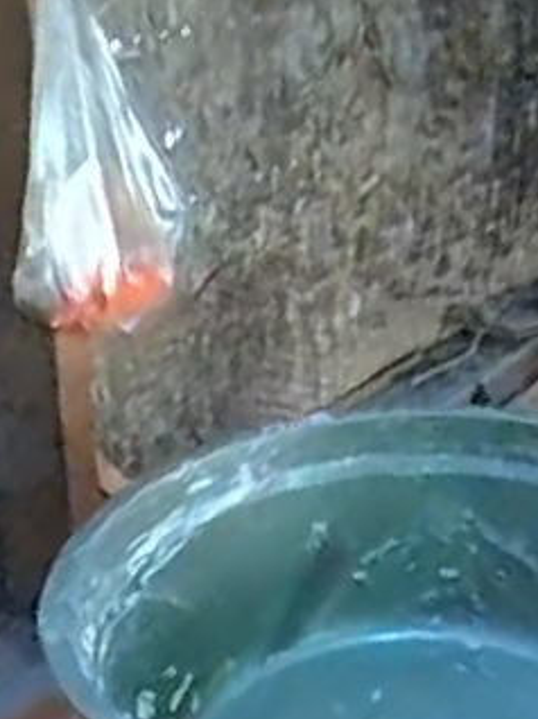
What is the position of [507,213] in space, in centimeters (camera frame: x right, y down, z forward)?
(36.7, -22.0, 199.4)

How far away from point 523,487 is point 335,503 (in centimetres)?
13.6

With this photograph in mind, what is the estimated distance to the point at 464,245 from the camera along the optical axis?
6.057 ft

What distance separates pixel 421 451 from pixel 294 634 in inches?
6.59

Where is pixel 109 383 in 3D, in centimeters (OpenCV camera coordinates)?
(-15.8, 2.5, 126.3)

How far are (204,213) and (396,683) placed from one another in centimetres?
62.1

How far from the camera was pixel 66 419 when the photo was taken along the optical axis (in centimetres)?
109.5

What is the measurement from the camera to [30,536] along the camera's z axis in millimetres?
1174

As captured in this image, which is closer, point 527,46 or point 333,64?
point 333,64

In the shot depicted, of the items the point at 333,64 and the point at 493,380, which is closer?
the point at 333,64

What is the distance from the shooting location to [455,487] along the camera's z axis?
0.918m

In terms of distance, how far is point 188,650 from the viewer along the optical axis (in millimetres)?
890

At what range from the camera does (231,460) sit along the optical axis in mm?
903

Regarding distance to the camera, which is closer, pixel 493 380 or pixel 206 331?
pixel 206 331

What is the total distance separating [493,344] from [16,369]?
88.1 centimetres

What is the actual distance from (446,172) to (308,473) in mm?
962

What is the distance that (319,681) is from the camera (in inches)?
35.05

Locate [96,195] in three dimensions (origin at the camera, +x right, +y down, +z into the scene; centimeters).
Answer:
(-13.5, -12.6, 100.4)

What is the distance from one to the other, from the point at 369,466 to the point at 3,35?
447mm

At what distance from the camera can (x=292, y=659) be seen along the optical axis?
932 mm

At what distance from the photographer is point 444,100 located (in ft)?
5.694
